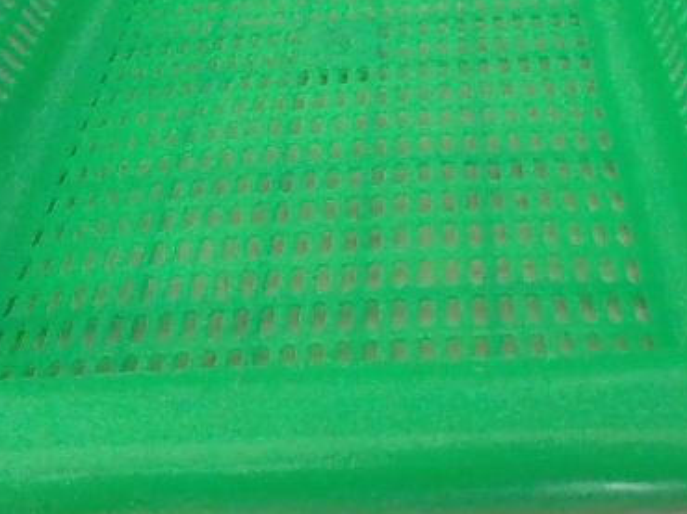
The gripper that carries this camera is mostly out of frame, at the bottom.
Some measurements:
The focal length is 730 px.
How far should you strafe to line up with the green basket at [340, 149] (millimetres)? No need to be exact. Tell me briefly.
Best guess: 32 mm left.
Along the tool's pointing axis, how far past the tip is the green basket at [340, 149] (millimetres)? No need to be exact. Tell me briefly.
145 mm in the pointing direction.
